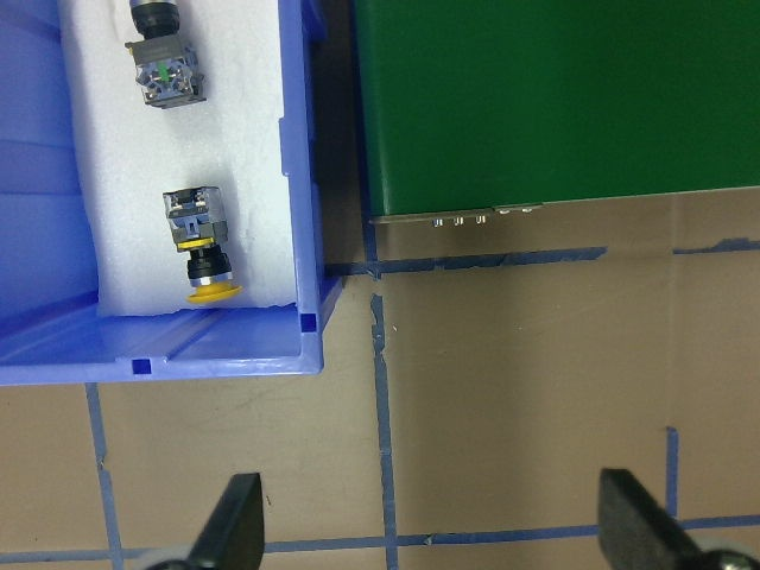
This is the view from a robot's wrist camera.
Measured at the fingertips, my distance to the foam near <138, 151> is 337 mm.
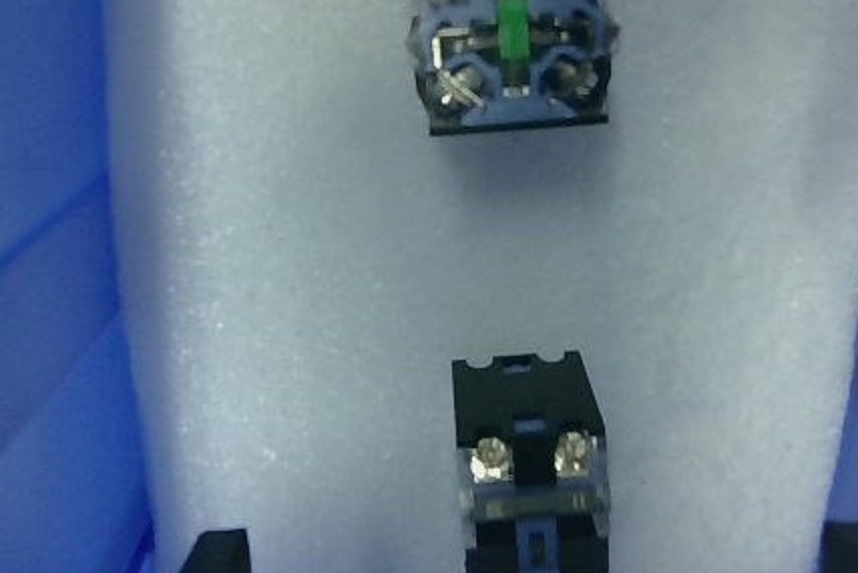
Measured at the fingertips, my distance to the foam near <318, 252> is 77 mm.
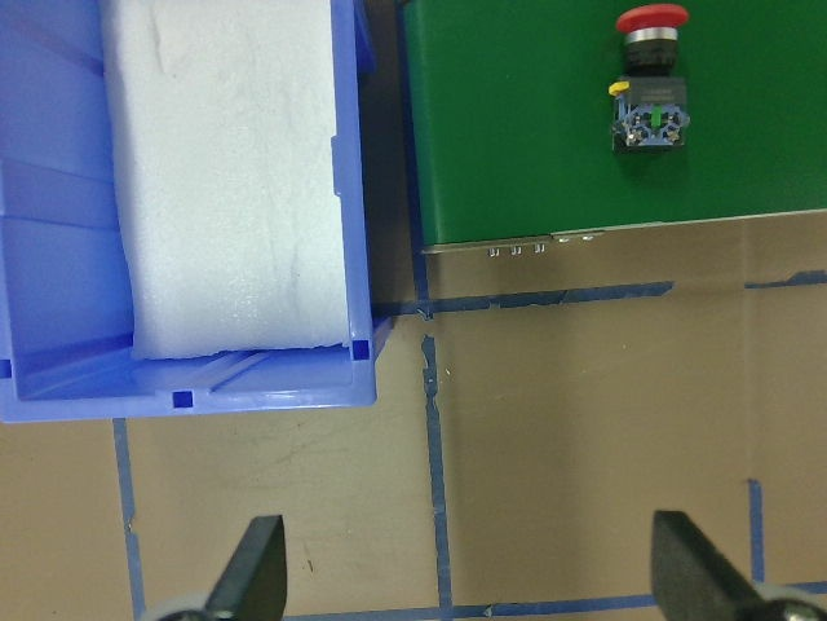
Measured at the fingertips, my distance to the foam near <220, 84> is 355 mm.
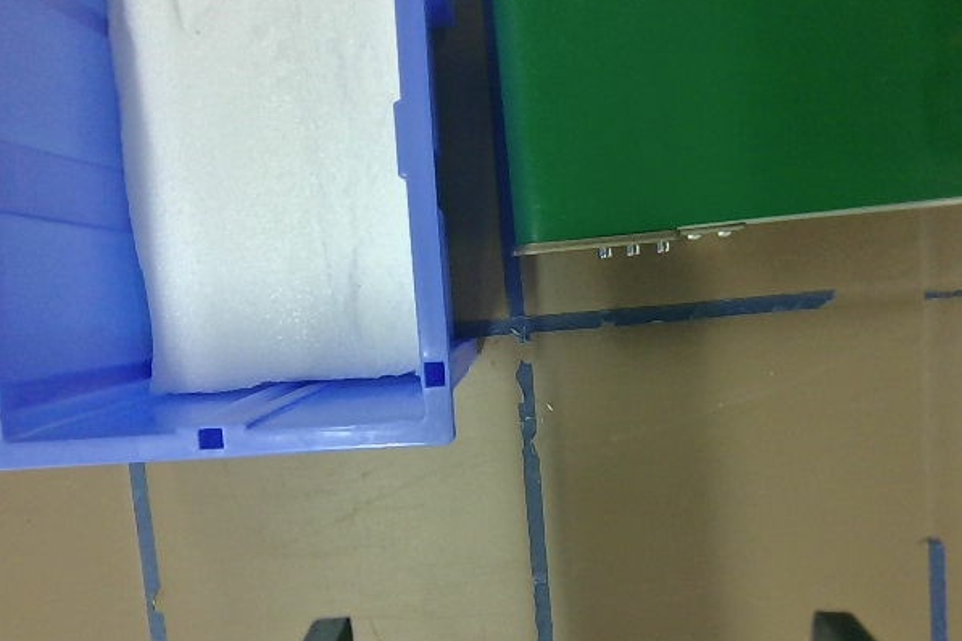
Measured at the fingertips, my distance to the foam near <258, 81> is 351 mm.
